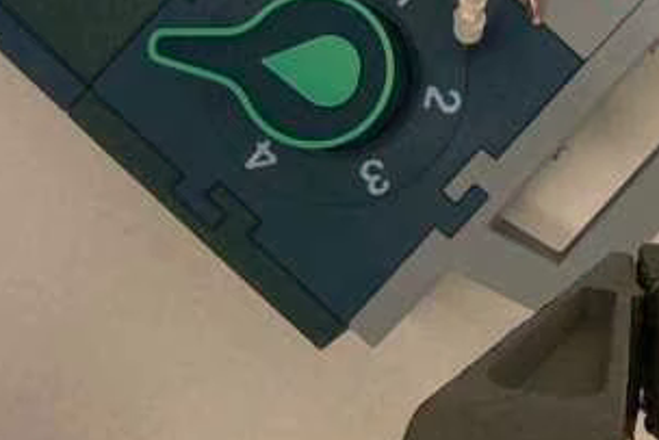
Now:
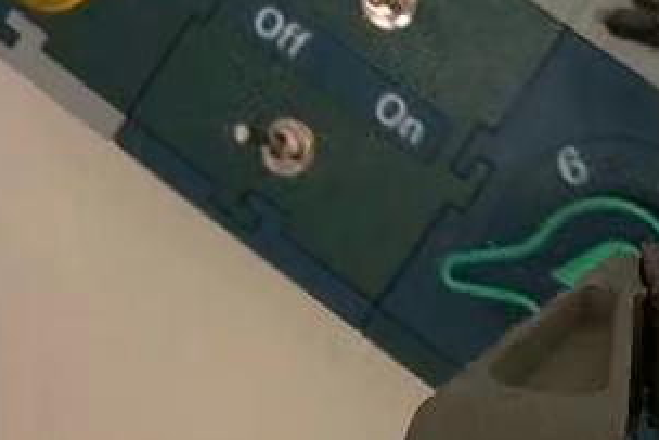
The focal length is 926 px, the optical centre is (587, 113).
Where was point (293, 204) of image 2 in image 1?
out of view
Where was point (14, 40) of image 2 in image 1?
out of view
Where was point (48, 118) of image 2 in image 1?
out of view
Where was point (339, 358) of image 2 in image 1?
[74, 177]
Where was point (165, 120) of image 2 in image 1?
out of view
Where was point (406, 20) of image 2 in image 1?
out of view
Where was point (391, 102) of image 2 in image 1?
out of view
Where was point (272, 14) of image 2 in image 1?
out of view
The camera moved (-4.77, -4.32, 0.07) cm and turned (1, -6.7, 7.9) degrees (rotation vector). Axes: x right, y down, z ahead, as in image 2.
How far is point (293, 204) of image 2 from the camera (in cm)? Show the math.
Match in image 1: out of view, so can't triangulate
Estimated depth ≈ 28.0 cm
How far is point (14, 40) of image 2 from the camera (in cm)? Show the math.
Match in image 1: out of view, so can't triangulate
Estimated depth ≈ 29.5 cm
